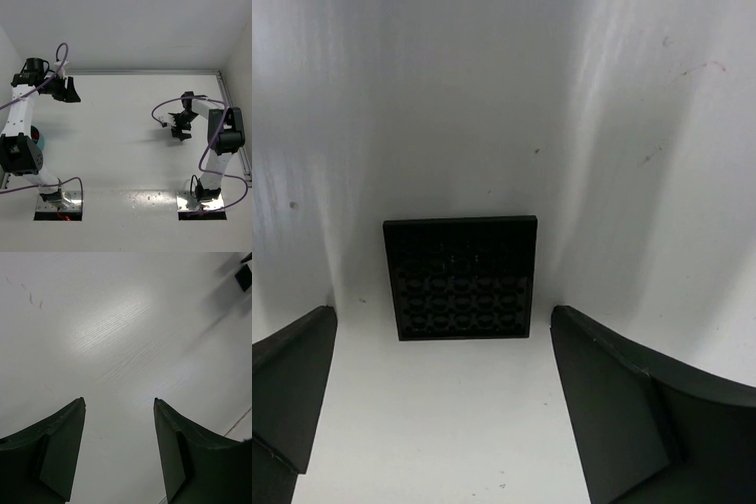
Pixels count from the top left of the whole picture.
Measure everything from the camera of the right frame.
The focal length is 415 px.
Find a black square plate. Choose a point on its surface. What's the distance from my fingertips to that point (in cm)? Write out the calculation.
Where the fingertips would meet: at (441, 317), depth ≈ 14.9 cm
Black square plate: at (460, 278), depth ≈ 13.8 cm
Forward = object depth − fingertip depth = 13.8 − 14.9 = -1.1 cm
Right of the fingertips ≈ 0.6 cm
Down from the fingertips ≈ -1.4 cm
Distance = √(forward² + right² + down²) = √((-1.1)² + 0.6² + (-1.4)²) = 1.9 cm
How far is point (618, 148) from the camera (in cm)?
11.6
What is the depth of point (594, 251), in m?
0.134
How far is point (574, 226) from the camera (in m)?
0.130
